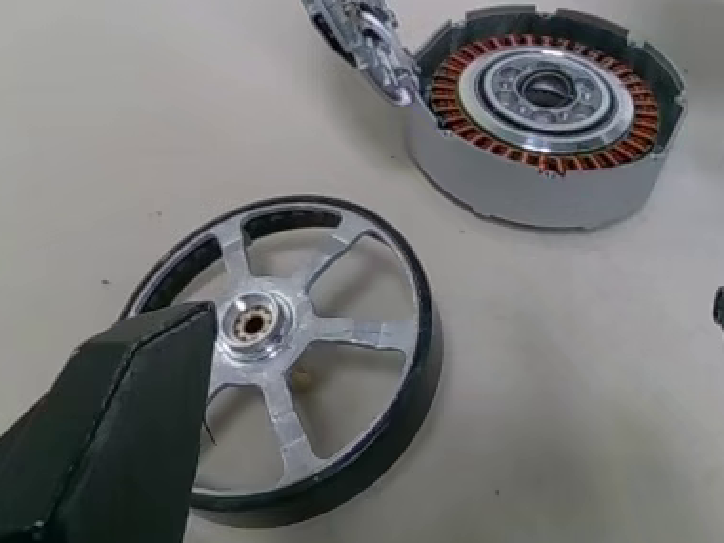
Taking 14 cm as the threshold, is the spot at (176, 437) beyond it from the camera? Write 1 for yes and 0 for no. 0
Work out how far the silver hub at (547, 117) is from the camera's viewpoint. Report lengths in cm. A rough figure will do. 23 cm
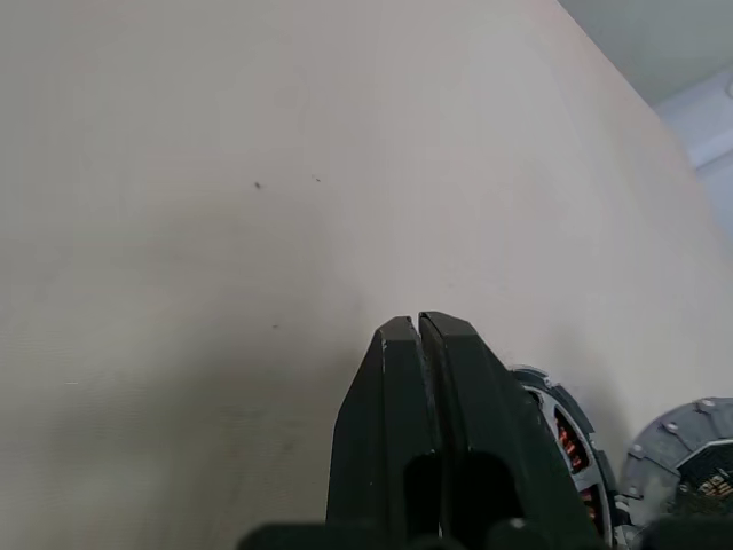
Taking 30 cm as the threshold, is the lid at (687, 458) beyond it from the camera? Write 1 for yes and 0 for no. 0
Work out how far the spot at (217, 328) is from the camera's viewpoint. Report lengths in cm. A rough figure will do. 11 cm
